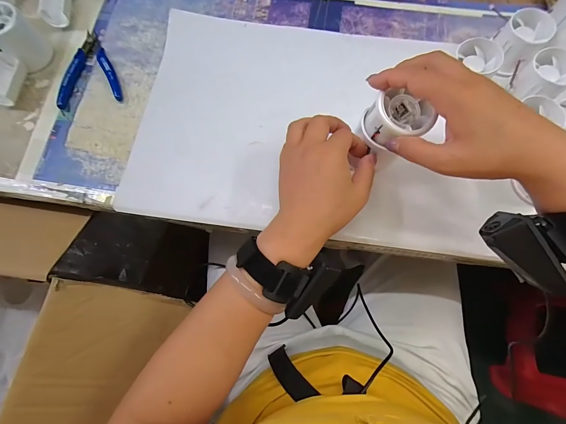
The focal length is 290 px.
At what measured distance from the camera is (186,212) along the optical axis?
0.329 meters

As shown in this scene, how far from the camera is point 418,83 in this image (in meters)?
0.231

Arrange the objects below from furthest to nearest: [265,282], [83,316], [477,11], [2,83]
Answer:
1. [477,11]
2. [2,83]
3. [83,316]
4. [265,282]

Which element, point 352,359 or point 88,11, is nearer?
point 352,359

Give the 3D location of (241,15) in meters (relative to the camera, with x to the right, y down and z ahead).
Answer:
(-0.059, -0.283, 0.412)

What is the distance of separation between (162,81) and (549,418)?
4.036 ft

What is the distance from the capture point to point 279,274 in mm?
244

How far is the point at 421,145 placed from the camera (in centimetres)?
23.8

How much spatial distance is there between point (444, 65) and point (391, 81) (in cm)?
4.3

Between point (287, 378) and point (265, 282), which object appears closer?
point (265, 282)

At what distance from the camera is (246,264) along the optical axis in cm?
25.1

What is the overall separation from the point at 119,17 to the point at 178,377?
18.70 inches

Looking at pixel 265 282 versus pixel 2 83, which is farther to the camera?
pixel 2 83

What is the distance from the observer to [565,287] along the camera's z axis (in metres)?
0.218

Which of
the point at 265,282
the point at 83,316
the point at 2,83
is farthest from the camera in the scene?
the point at 2,83

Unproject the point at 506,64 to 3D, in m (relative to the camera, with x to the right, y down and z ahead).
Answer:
(0.284, -0.187, 0.364)

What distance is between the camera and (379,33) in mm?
400

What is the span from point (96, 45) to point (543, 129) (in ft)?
1.687

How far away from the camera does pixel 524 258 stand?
0.723 feet

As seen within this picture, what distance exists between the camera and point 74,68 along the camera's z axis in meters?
0.381

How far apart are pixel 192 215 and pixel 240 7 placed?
316mm

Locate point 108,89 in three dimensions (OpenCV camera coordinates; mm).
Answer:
(-230, -162, 379)

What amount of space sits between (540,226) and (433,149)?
95 millimetres
